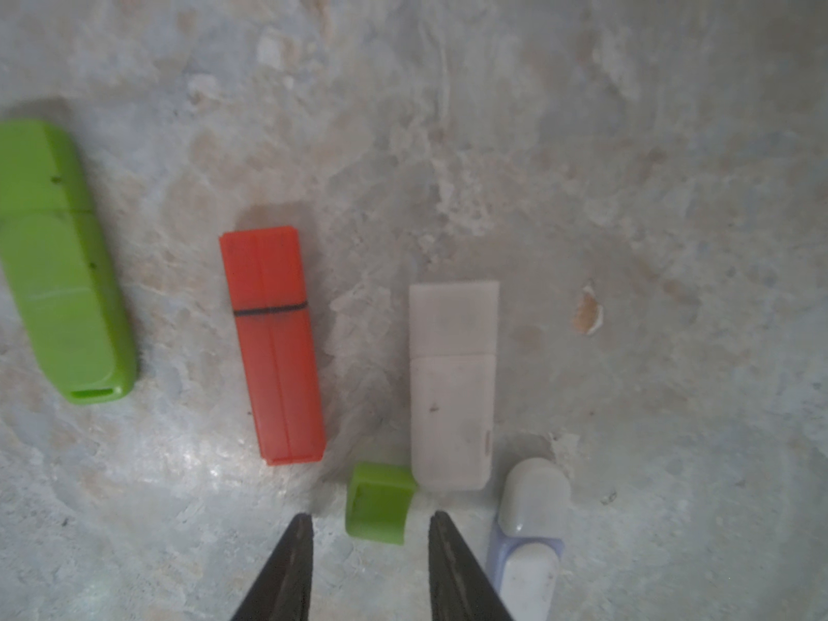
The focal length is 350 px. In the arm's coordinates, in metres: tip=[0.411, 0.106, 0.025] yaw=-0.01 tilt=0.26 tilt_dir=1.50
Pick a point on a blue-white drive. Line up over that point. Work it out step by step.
Blue-white drive: pixel (530, 538)
Where the gripper would land: (372, 527)
Offset right in the image ≈ 0.045 m
Offset up in the image ≈ -0.005 m
Image right, in the arm's axes = (cos(yaw), sin(yaw)) = (cos(-0.01), sin(-0.01)) = (1.000, -0.010)
Image up, in the arm's axes = (-sin(yaw), cos(yaw)) = (0.010, 1.000)
Move = offset right · image right + offset up · image up = 0.045 · (1.000, -0.010) + (-0.005) · (0.010, 1.000) = (0.045, -0.005) m
Goal = tip + move = (0.411, 0.106) + (0.045, -0.005) = (0.456, 0.101) m
Length of the move = √(0.045² + (-0.005)²) = 0.045 m
Already lined up (within 0.02 m)? 0.045 ≥ 0.02, so no
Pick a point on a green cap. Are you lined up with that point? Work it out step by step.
Green cap: pixel (379, 503)
Where the gripper would land: (372, 527)
Offset right in the image ≈ 0.002 m
Offset up in the image ≈ 0.007 m
Image right, in the arm's axes = (cos(yaw), sin(yaw)) = (cos(-0.01), sin(-0.01)) = (1.000, -0.010)
Image up, in the arm's axes = (-sin(yaw), cos(yaw)) = (0.010, 1.000)
Move = offset right · image right + offset up · image up = 0.002 · (1.000, -0.010) + 0.007 · (0.010, 1.000) = (0.002, 0.007) m
Goal = tip + move = (0.411, 0.106) + (0.002, 0.007) = (0.413, 0.113) m
Length of the move = √(0.002² + 0.007²) = 0.007 m
Lined up (within 0.02 m)? 0.007 < 0.02, so yes
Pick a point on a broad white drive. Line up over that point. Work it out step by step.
Broad white drive: pixel (452, 385)
Where the gripper would land: (372, 527)
Offset right in the image ≈ 0.020 m
Offset up in the image ≈ 0.038 m
Image right, in the arm's axes = (cos(yaw), sin(yaw)) = (cos(-0.01), sin(-0.01)) = (1.000, -0.010)
Image up, in the arm's axes = (-sin(yaw), cos(yaw)) = (0.010, 1.000)
Move = offset right · image right + offset up · image up = 0.020 · (1.000, -0.010) + 0.038 · (0.010, 1.000) = (0.020, 0.038) m
Goal = tip + move = (0.411, 0.106) + (0.020, 0.038) = (0.431, 0.144) m
Length of the move = √(0.020² + 0.038²) = 0.043 m
Already lined up (within 0.02 m)? 0.043 ≥ 0.02, so no
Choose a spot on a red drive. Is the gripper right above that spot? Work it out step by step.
Red drive: pixel (272, 344)
Where the gripper would land: (372, 527)
Offset right in the image ≈ -0.024 m
Offset up in the image ≈ 0.049 m
Image right, in the arm's axes = (cos(yaw), sin(yaw)) = (cos(-0.01), sin(-0.01)) = (1.000, -0.010)
Image up, in the arm's axes = (-sin(yaw), cos(yaw)) = (0.010, 1.000)
Move = offset right · image right + offset up · image up = -0.024 · (1.000, -0.010) + 0.049 · (0.010, 1.000) = (-0.024, 0.049) m
Goal = tip + move = (0.411, 0.106) + (-0.024, 0.049) = (0.387, 0.155) m
Length of the move = √((-0.024)² + 0.049²) = 0.055 m
Lined up (within 0.02 m)? 0.055 ≥ 0.02, so no
